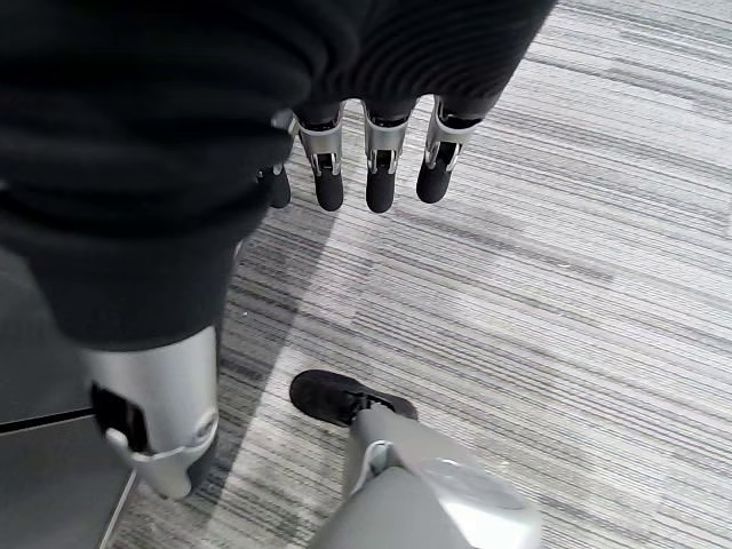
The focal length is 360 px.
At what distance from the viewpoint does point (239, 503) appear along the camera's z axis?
0.552 meters

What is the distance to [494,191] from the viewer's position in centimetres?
58.9

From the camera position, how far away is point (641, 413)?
19.60 inches

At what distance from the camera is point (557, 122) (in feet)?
1.957

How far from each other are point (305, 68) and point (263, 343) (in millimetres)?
566

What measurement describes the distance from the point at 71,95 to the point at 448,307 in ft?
1.819

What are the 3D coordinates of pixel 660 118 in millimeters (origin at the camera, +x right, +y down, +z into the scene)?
(498, -275, 571)

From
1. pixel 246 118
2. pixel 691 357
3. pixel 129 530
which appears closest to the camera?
pixel 246 118

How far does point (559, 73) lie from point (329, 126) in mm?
669

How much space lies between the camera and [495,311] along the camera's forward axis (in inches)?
21.72

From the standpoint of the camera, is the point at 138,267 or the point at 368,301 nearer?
the point at 138,267

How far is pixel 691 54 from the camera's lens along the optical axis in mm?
581

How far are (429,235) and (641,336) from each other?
1.096 feet

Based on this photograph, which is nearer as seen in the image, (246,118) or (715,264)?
(246,118)

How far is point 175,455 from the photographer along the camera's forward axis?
8.7 centimetres

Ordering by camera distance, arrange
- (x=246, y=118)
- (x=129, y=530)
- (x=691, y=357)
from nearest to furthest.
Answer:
(x=246, y=118), (x=691, y=357), (x=129, y=530)

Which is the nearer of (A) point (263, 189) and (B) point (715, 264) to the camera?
(A) point (263, 189)

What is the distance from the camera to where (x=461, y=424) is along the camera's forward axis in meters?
0.529

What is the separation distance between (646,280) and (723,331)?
0.387 feet

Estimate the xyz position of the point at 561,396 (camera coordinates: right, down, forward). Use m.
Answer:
(0.305, 0.151, 0.517)

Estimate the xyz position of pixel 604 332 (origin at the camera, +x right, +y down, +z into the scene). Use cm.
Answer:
(37.2, 6.0, 52.4)

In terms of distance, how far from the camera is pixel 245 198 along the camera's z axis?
0.071 meters

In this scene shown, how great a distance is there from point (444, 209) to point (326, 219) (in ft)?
0.651
